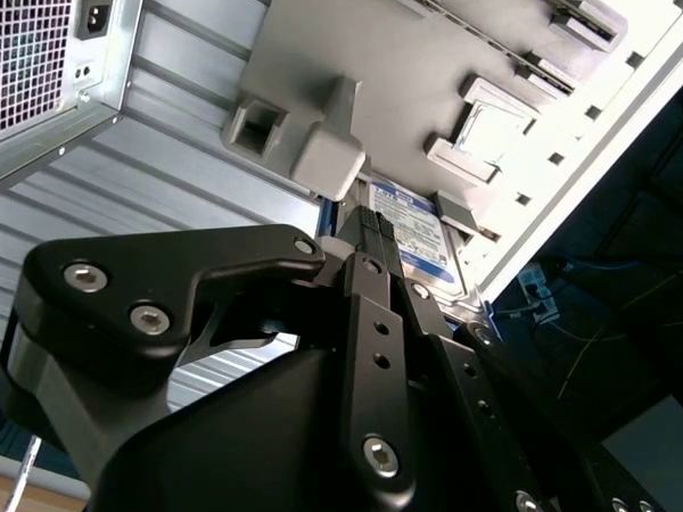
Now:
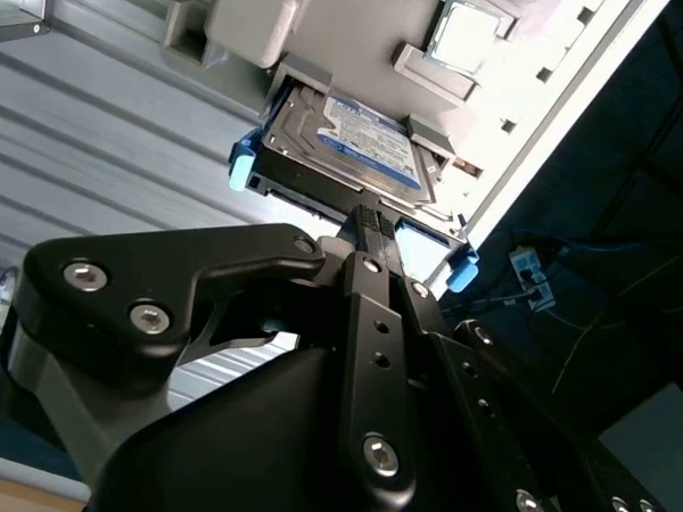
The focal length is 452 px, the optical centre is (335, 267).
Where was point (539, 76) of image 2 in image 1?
[551, 159]
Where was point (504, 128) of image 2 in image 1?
[520, 200]
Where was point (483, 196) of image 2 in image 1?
[500, 257]
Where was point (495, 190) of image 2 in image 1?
[511, 252]
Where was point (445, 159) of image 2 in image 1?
[470, 236]
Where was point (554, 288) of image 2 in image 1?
[559, 302]
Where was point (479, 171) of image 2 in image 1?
[497, 236]
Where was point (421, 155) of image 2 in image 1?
[450, 236]
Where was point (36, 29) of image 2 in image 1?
[115, 120]
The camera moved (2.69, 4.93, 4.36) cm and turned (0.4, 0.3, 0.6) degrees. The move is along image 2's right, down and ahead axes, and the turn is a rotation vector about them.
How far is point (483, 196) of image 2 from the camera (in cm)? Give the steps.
In image 1: (500, 257)
Lens distortion: small
Corrected for the turn = (500, 257) rotated by (-0.4, -0.3, -0.6) degrees = (497, 258)
Shift in y = 258 - 196 = 62 px
Pixels from centre = 258 - 267 = -9 px
Depth = (focal length * move down - pixels from centre * move ahead) / shift = (452 * 4.93 - (-9) * 4.36) / 62 = (2228.36 - (-39.24)) / 62 = 2267.6 / 62 = 36.6 cm
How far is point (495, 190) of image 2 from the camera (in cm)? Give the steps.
In image 1: (511, 252)
Lens distortion: small
Corrected for the turn = (511, 252) rotated by (-0.4, -0.3, -0.6) degrees = (508, 253)
Shift in y = 253 - 190 = 63 px
Pixels from centre = 253 - 267 = -14 px
Depth = (focal length * move down - pixels from centre * move ahead) / shift = (452 * 4.93 - (-14) * 4.36) / 63 = (2228.36 - (-61.04)) / 63 = 2289.4 / 63 = 36.3 cm
